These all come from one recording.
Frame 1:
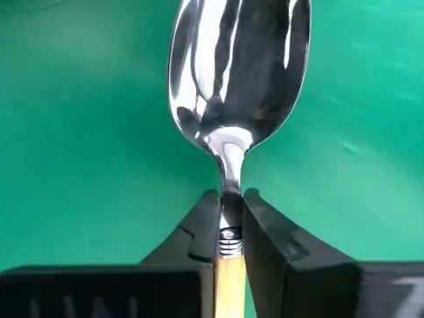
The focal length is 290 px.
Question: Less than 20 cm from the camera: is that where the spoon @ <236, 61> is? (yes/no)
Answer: yes

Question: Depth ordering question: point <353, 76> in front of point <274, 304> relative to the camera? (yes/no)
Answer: no

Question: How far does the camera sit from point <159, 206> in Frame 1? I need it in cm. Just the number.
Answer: 12.7

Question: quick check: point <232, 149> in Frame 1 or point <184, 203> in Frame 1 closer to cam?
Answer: point <232, 149> in Frame 1

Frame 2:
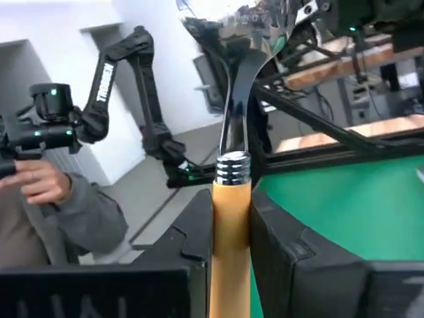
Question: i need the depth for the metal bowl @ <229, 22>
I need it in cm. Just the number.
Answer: 9.8

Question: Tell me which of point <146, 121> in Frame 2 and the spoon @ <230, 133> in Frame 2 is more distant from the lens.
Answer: point <146, 121> in Frame 2

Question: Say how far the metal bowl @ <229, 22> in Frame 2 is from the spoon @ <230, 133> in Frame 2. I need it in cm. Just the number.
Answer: 3.8

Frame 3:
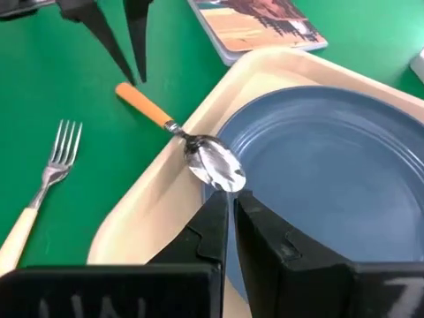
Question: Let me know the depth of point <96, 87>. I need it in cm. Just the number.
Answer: 32.4

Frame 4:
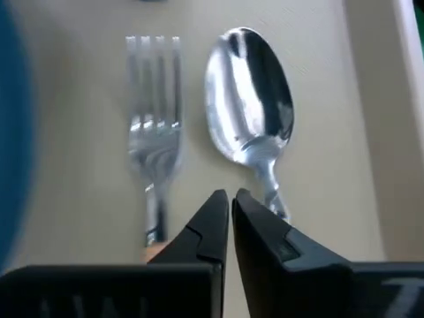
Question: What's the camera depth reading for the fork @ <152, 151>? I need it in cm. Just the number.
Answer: 13.2

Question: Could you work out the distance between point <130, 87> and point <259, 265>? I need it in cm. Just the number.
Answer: 10.2

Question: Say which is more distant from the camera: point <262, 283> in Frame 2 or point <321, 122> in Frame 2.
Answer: point <321, 122> in Frame 2

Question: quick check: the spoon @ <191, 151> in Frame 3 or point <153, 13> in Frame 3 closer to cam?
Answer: spoon @ <191, 151> in Frame 3

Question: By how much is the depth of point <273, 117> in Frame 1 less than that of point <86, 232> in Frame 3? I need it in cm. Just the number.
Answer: 13.9

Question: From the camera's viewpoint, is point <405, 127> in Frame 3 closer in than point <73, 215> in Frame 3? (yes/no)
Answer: no

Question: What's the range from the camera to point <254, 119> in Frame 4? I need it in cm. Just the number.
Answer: 12.8

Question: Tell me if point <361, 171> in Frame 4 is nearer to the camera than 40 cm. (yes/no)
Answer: yes

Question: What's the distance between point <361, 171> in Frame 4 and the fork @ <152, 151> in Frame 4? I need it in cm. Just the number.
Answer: 10.9

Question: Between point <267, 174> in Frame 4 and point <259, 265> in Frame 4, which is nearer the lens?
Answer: point <259, 265> in Frame 4

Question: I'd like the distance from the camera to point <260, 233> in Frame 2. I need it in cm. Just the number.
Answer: 8.2

